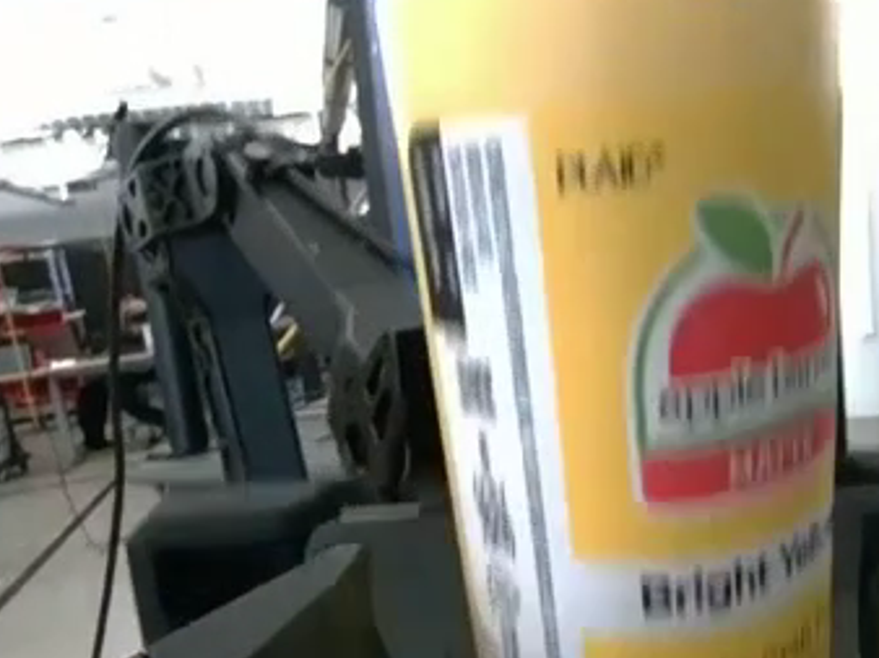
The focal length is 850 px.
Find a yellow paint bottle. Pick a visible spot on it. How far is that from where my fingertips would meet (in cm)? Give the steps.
Where the fingertips would meet: pixel (629, 584), depth ≈ 11.0 cm
Yellow paint bottle: pixel (615, 89), depth ≈ 7.6 cm
Ahead = object depth - fingertip depth = 7.6 - 11.0 = -3.4 cm
Right of the fingertips ≈ -0.4 cm
Down from the fingertips ≈ -5.1 cm
Distance = sqrt(ahead^2 + right^2 + down^2) = sqrt((-3.4)^2 + (-0.4)^2 + (-5.1)^2) = 6.1 cm
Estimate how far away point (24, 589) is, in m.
3.511
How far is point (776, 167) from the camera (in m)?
0.081
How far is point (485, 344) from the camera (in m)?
0.088
